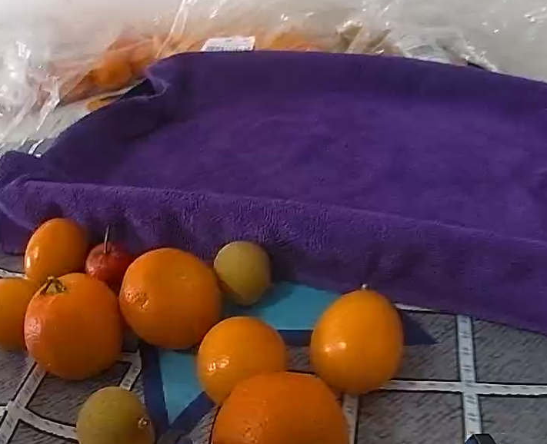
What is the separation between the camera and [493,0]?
0.360 meters

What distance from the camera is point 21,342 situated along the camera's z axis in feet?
0.592

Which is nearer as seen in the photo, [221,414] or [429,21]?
[221,414]

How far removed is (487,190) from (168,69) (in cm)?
25.3

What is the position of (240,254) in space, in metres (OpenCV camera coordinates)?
(-0.013, 0.013, 0.190)

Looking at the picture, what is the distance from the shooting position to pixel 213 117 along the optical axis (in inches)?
13.46

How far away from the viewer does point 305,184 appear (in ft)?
0.840

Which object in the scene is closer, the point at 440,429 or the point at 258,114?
the point at 440,429

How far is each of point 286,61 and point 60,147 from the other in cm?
17.9

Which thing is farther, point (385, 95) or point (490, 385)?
point (385, 95)

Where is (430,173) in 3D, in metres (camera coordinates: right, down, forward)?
(0.087, -0.029, 0.258)

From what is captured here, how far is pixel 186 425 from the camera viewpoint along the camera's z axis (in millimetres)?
151

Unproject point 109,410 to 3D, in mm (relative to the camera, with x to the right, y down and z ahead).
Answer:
(-53, 57, 135)

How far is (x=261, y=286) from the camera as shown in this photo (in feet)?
0.623

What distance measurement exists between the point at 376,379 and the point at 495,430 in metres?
0.046

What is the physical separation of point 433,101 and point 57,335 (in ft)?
0.941

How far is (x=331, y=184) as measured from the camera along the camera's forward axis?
0.834ft

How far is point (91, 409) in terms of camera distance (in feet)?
0.445

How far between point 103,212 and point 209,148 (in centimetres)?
10.3

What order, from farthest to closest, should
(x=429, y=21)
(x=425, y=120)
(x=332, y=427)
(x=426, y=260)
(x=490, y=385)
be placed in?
(x=429, y=21) > (x=425, y=120) > (x=426, y=260) > (x=490, y=385) > (x=332, y=427)

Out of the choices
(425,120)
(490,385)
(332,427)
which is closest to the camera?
(332,427)

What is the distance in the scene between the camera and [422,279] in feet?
0.582

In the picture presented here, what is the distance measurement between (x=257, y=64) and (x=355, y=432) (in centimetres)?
29.2
